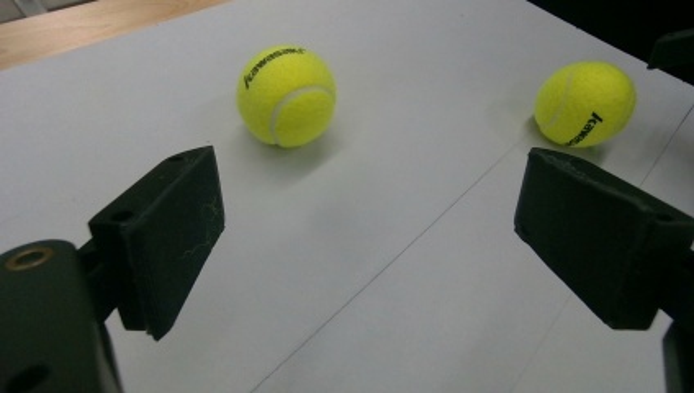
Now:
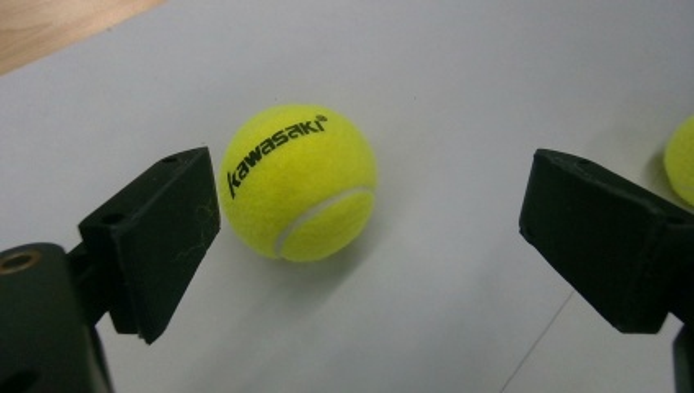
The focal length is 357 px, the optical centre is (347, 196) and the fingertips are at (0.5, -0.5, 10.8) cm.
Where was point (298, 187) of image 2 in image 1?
[287, 78]
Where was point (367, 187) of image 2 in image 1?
[329, 91]
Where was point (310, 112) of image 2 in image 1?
[295, 46]
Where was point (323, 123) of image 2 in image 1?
[303, 51]
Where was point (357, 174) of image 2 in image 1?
[323, 79]
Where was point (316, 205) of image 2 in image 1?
[297, 90]
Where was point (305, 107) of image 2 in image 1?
[291, 44]
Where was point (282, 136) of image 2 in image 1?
[278, 53]
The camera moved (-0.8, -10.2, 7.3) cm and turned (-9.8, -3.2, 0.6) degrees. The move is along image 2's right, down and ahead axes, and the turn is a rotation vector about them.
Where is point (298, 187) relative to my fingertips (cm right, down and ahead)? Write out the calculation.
In image 1: (287, 78)
Lens distortion: small
With the camera's turn undone = (287, 78) rotated by (9.8, 3.2, -0.6) degrees = (302, 7)
Parallax in y = 7 - 187 = -180 px
Pixels from centre = 7 - 196 = -189 px
Depth = (focal length * move down - pixels from centre * move ahead) / parallax = (357 * (-10.2) - (-189) * 7.3) / (-180) = (-3641.4 - (-1379.7)) / (-180) = -2261.7 / (-180) = 12.6 cm
Right of the camera = (x - centre x) * depth / focal length = (298 - 347) * 12.6 / 357 = -1.7 cm
Down from the camera = (y - centre y) * depth / focal length = (187 - 196) * 12.6 / 357 = -0.3 cm
From the fingertips = (right, down, depth) - fingertips = (-1.7, -0.3, 12.6) - (0.5, -0.5, 10.8) = (-2.2, 0.2, 1.8) cm
Is that point where the fingertips would close? no
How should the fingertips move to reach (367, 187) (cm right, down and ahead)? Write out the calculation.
In image 1: (329, 91)
Lens distortion: small
With the camera's turn undone = (329, 91) rotated by (9.8, 3.2, -0.6) degrees = (347, 21)
Parallax in y = 21 - 187 = -166 px
Pixels from centre = 21 - 196 = -175 px
Depth = (focal length * move down - pixels from centre * move ahead) / parallax = (357 * (-10.2) - (-175) * 7.3) / (-166) = (-3641.4 - (-1277.5)) / (-166) = -2363.9 / (-166) = 14.2 cm
Right of the camera = (x - centre x) * depth / focal length = (367 - 347) * 14.2 / 357 = 0.8 cm
Down from the camera = (y - centre y) * depth / focal length = (187 - 196) * 14.2 / 357 = -0.4 cm
From the fingertips = (right, down, depth) - fingertips = (0.8, -0.4, 14.2) - (0.5, -0.5, 10.8) = (0.3, 0.1, 3.4) cm
Is that point where the fingertips would close? no
